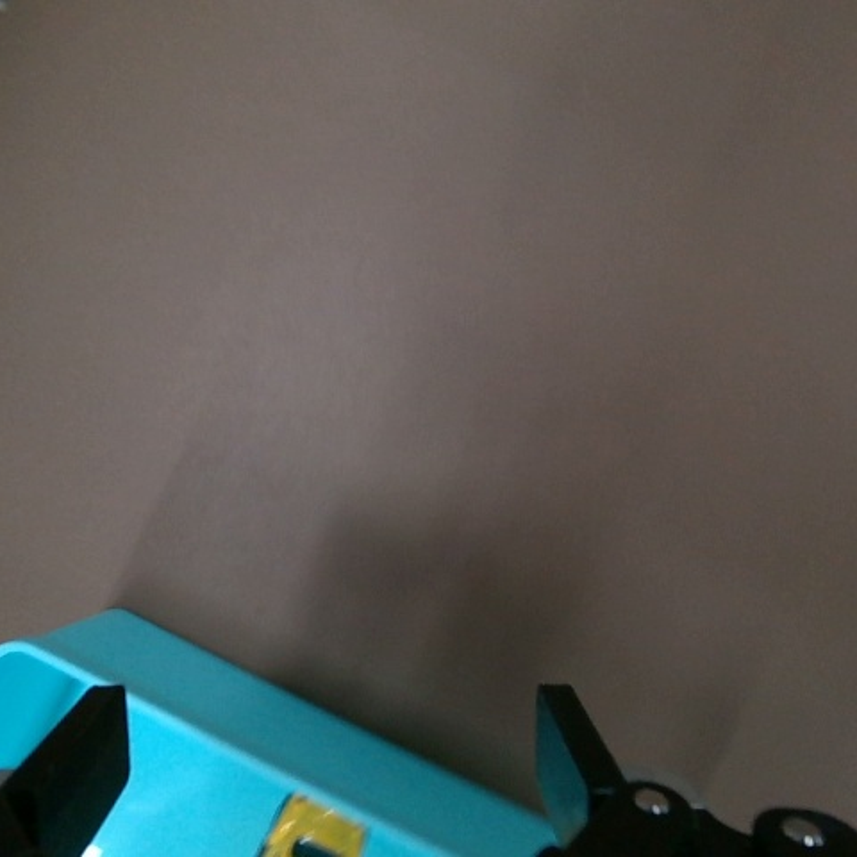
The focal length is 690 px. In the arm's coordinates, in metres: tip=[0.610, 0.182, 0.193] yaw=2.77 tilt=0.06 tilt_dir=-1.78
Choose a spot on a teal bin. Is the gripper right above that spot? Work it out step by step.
Teal bin: at (225, 745)
Going straight down, the gripper lands at: (362, 545)
Offset right in the picture: about -0.049 m
Offset up in the picture: about -0.058 m
Picture right, in the arm's axes = (cos(yaw), sin(yaw)) = (cos(2.77), sin(2.77)) = (-0.932, 0.363)
Picture up, in the arm's axes = (-sin(yaw), cos(yaw)) = (-0.363, -0.932)
Move = offset right * picture right + offset up * picture up = -0.049 * (-0.932, 0.363) + (-0.058) * (-0.363, -0.932) = (0.067, 0.036) m
New position = tip + move = (0.610, 0.182) + (0.067, 0.036) = (0.677, 0.218) m
Distance to move = sqrt(0.067^2 + 0.036^2) = 0.076 m
Lined up (within 0.02 m)? 0.076 >= 0.02, so no
